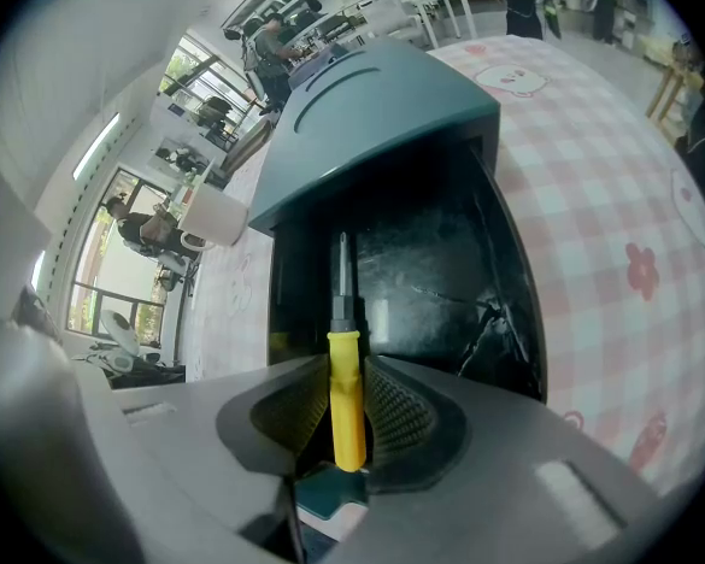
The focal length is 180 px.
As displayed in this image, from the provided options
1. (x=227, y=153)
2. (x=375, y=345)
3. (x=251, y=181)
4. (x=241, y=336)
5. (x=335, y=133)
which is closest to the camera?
(x=335, y=133)

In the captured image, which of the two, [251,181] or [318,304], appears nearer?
[318,304]

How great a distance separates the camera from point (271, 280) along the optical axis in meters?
0.108

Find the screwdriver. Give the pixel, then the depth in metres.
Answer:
(346,375), 0.103 metres

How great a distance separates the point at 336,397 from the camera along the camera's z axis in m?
0.102

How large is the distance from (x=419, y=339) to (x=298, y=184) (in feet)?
0.358

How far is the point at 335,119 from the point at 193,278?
4.358 metres

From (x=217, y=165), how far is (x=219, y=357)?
5.417 meters

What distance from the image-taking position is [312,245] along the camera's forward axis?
0.131 m

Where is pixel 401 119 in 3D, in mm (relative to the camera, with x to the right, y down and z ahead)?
(22, -71, 62)

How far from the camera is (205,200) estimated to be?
7.99 inches

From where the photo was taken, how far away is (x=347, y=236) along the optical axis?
12.8cm

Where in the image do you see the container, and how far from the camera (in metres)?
(450, 266), 0.091 metres

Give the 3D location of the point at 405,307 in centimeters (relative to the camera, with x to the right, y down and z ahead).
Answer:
(3.1, 1.5, 10.3)

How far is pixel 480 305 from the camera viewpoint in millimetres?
82

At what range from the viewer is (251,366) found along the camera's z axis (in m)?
0.185

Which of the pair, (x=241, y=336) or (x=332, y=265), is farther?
(x=241, y=336)

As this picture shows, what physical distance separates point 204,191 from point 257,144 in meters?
3.772

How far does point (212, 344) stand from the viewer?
0.823 feet
